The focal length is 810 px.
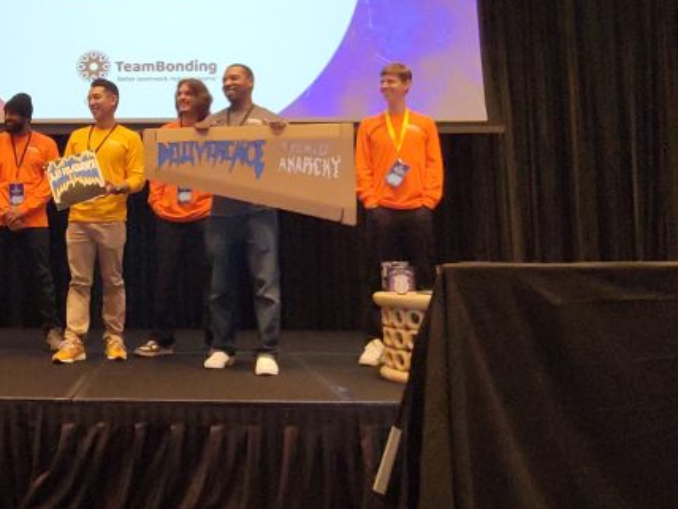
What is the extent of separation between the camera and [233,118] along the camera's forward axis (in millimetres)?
3671

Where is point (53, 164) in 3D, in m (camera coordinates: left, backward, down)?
(1.30, -3.48, -0.41)

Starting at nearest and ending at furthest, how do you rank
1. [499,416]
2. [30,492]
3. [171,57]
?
1. [499,416]
2. [30,492]
3. [171,57]

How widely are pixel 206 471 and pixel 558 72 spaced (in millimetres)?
4727

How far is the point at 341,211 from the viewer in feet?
10.0

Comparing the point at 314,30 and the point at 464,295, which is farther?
the point at 314,30

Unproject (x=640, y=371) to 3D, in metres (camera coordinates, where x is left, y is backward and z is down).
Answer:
(-0.53, -1.69, 0.20)

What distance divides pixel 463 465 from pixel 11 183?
10.5 ft

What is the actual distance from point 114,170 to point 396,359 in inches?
61.3

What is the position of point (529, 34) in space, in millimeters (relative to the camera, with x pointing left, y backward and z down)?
(-1393, -6466, -1694)

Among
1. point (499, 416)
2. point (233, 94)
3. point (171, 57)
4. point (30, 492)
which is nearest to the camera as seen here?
point (499, 416)

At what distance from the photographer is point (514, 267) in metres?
1.59

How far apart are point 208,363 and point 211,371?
116mm

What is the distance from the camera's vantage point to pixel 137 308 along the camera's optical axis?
5637mm

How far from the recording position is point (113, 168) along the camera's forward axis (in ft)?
12.4

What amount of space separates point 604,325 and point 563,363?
0.11m

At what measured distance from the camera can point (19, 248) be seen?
14.5 ft

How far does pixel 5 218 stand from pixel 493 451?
10.6 ft

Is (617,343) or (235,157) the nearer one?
(617,343)

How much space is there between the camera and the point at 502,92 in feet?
20.6

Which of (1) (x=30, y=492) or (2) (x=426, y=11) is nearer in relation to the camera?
(1) (x=30, y=492)

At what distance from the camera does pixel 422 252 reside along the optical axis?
4.31 m

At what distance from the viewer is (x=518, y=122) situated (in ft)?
21.2
